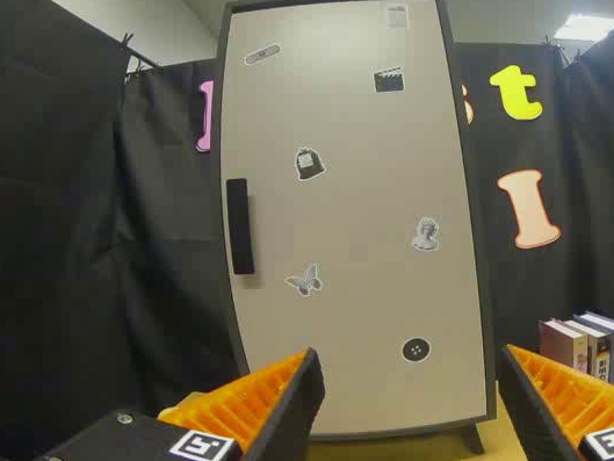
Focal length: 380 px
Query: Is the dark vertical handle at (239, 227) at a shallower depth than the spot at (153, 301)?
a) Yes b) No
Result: a
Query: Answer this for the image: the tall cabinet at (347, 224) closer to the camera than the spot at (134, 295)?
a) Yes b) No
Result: a
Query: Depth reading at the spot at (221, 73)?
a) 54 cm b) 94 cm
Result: a
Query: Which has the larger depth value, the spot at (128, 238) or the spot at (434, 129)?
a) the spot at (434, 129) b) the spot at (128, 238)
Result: b
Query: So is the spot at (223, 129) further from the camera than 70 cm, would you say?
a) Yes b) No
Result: b
